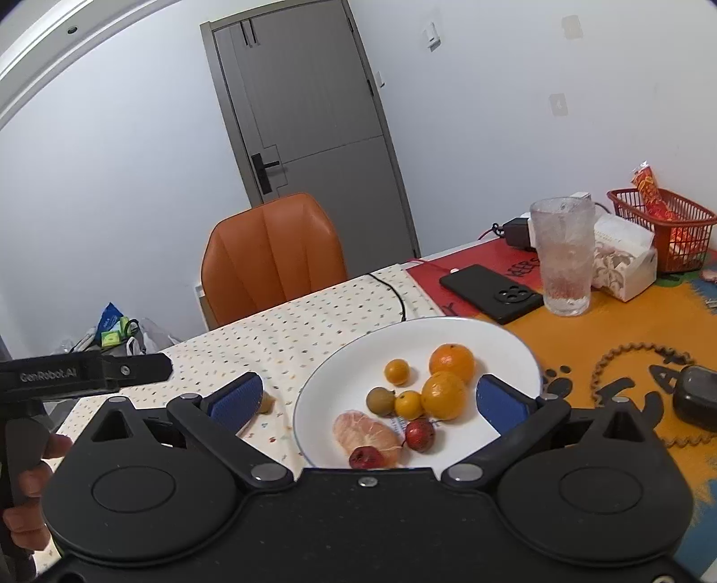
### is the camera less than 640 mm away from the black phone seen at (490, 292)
Yes

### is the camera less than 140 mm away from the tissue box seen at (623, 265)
No

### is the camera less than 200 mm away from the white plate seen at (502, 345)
No

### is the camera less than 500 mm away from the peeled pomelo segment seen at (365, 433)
Yes

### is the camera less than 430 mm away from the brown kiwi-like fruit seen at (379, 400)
Yes

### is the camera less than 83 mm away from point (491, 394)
No

